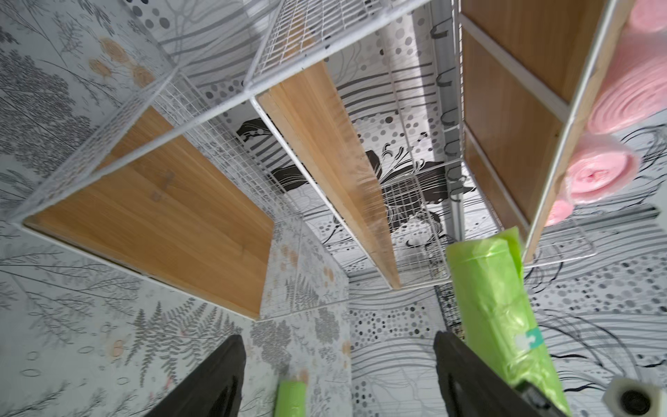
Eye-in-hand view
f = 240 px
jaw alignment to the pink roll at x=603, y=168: Right: 0.201 m; up: 0.034 m
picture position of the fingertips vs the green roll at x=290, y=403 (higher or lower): Higher
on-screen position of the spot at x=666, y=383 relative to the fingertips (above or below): Below
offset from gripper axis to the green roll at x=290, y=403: Left: 0.079 m; down: 0.358 m
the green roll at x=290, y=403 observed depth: 0.391 m
